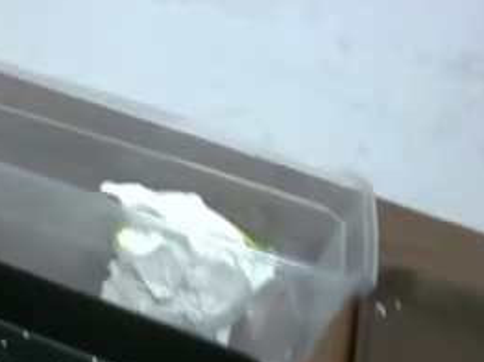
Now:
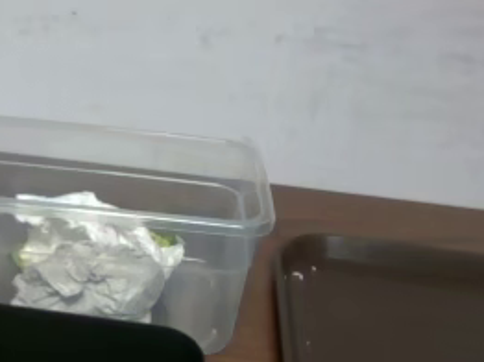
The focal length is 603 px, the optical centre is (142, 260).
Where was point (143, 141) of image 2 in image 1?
[259, 150]
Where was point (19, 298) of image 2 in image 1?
[111, 282]
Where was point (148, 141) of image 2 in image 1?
[264, 151]
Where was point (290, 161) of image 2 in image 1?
[399, 179]
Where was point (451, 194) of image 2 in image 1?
out of view
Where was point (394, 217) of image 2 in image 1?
out of view
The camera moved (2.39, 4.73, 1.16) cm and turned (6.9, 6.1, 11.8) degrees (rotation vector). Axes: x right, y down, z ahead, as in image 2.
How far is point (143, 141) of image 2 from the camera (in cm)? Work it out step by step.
Match in image 1: (259, 150)
Lens distortion: small
Without the rotation = (259, 150) rotated by (-6.9, -6.1, -11.8) degrees = (176, 210)
Parallax in y = 210 - 141 = 69 px
Pixels from centre = 210 - 260 = -50 px
Depth = (focal length × move down - pixels from centre × move ahead) / parallax = (603 × 4.73 - (-50) × 1.16) / 69 = (2852.19 - (-58)) / 69 = 2910.19 / 69 = 42.2 cm
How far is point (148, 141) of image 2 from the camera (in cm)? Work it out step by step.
Match in image 1: (264, 151)
Lens distortion: small
Without the rotation = (264, 151) rotated by (-6.9, -6.1, -11.8) degrees = (181, 210)
Parallax in y = 210 - 141 = 69 px
Pixels from centre = 210 - 260 = -50 px
Depth = (focal length × move down - pixels from centre × move ahead) / parallax = (603 × 4.73 - (-50) × 1.16) / 69 = (2852.19 - (-58)) / 69 = 2910.19 / 69 = 42.2 cm
